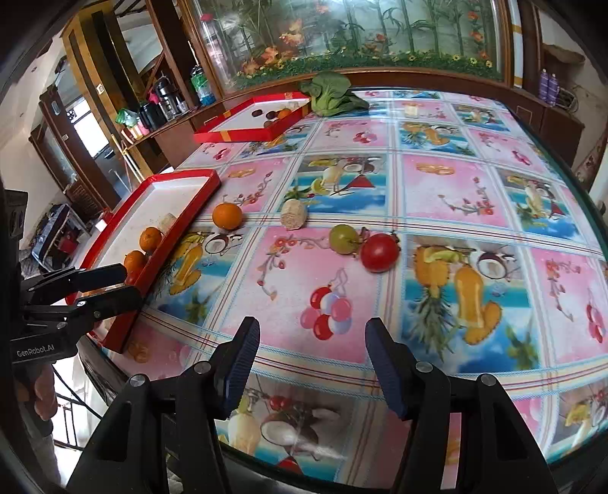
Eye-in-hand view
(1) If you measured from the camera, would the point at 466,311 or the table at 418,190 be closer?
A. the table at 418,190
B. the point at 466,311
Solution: B
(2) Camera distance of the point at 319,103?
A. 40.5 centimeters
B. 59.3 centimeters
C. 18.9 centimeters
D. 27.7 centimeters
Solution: A
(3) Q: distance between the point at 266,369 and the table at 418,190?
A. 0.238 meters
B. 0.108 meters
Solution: A
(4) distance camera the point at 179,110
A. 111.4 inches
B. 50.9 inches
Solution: B
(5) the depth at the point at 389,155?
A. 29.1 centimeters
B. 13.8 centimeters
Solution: A
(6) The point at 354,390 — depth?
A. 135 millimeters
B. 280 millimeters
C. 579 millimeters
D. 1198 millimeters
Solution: A
